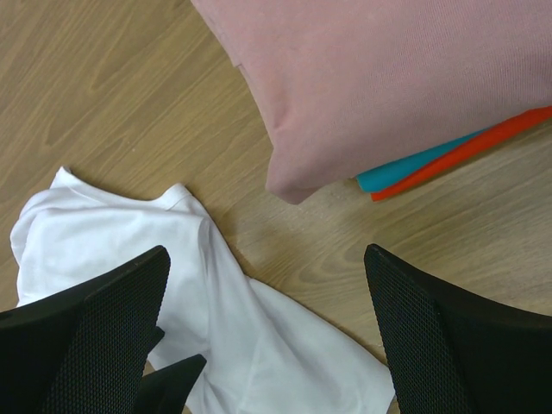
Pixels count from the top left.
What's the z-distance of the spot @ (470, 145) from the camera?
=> 17.9 centimeters
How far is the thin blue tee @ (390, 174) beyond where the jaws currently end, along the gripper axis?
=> 5.6 centimeters
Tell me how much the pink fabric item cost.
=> The photo doesn't show what the pink fabric item cost, so I can't tell.
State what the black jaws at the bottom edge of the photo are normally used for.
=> Gripping and picking up objects.
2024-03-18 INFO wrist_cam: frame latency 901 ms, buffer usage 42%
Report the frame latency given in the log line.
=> The frame latency is 901 ms.
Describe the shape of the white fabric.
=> It is an irregular, crumpled shape with soft folds.
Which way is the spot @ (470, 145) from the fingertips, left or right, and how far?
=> Right: 10.9 centimeters
